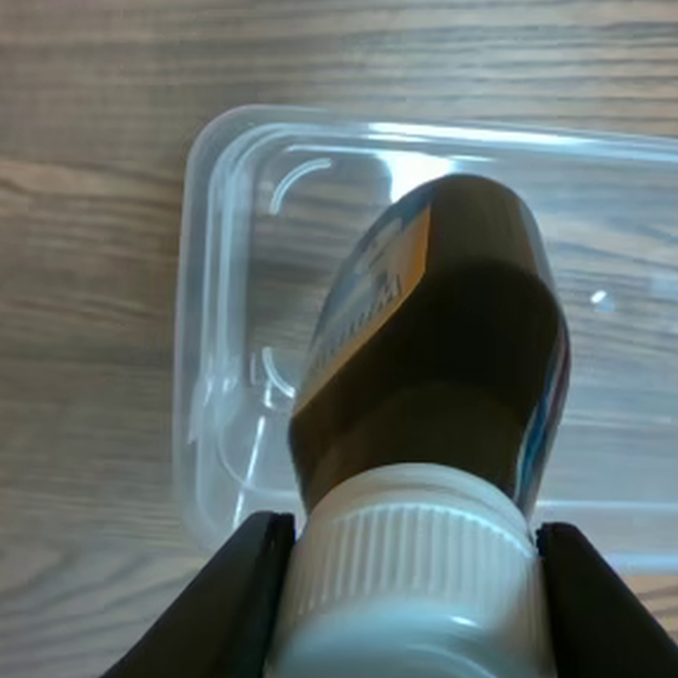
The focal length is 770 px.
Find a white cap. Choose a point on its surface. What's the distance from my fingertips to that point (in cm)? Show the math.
Where the fingertips would meet: pixel (402, 557), depth: about 9.5 cm
White cap: pixel (414, 622), depth: about 7.0 cm
Ahead = object depth - fingertip depth = 7.0 - 9.5 = -2.5 cm
Right of the fingertips: about 0.1 cm
Down from the fingertips: about -0.3 cm
Total distance = sqrt(ahead^2 + right^2 + down^2) = sqrt((-2.5)^2 + 0.1^2 + (-0.3)^2) = 2.5 cm
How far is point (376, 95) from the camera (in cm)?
30.1
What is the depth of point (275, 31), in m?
0.292
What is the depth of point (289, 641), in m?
0.072
